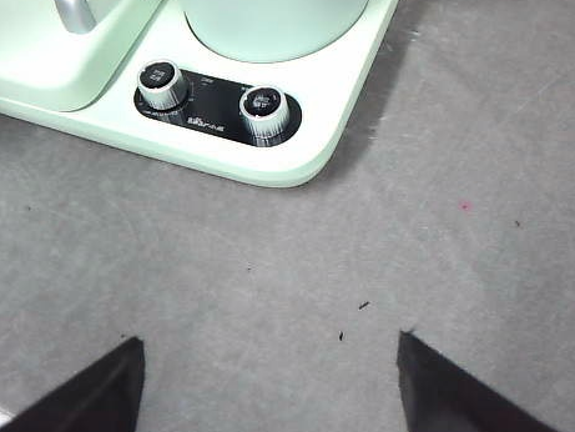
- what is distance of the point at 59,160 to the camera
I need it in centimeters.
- It's 47.9 cm away.
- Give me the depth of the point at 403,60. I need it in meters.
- The camera is 0.484 m from the point at 403,60.
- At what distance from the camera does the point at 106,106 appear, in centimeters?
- That's 42.8 cm.
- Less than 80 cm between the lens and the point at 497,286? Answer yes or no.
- yes
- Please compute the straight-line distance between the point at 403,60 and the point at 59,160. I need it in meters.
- Straight line: 0.306 m.
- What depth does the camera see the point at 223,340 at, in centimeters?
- Its depth is about 38.7 cm.
